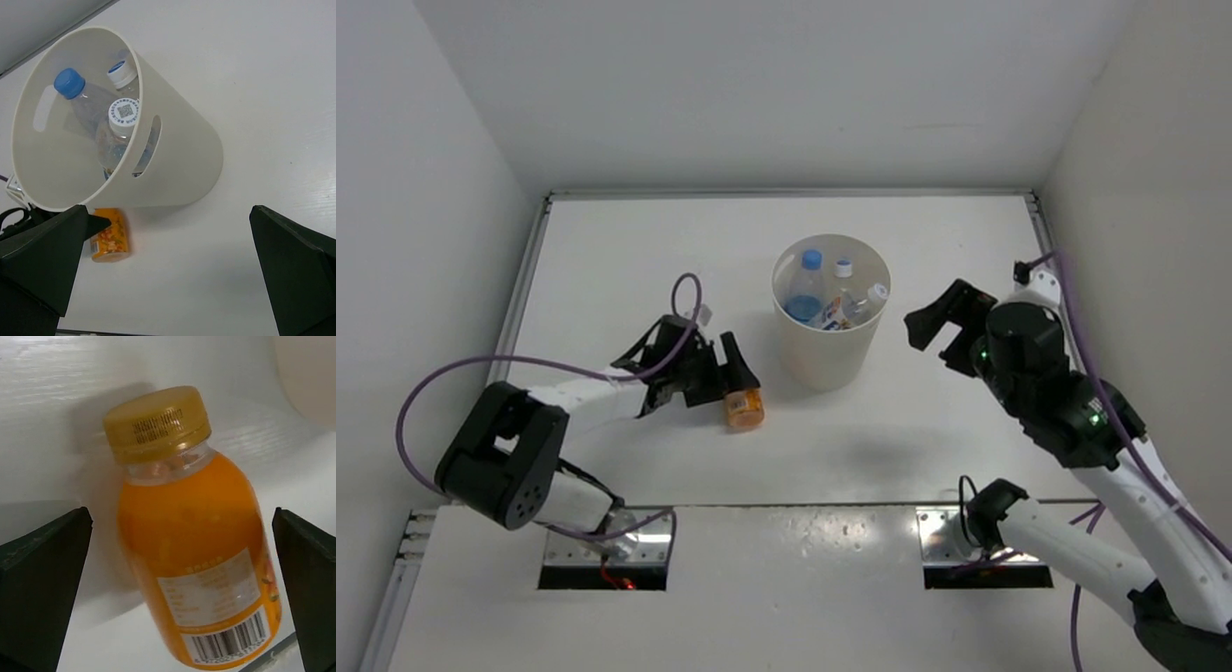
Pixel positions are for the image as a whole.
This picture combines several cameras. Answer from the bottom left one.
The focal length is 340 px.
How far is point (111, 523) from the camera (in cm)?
16.3
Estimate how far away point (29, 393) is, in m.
0.124
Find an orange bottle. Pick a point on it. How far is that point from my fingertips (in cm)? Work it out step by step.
Where the fingertips would meet: pixel (180, 515), depth ≈ 14.9 cm
Orange bottle: pixel (197, 542), depth ≈ 11.5 cm
Forward = object depth − fingertip depth = 11.5 − 14.9 = -3.4 cm
Right of the fingertips ≈ 0.7 cm
Down from the fingertips ≈ 0.5 cm
Total distance = √(forward² + right² + down²) = √((-3.4)² + 0.7² + 0.5²) = 3.5 cm
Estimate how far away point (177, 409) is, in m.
0.111
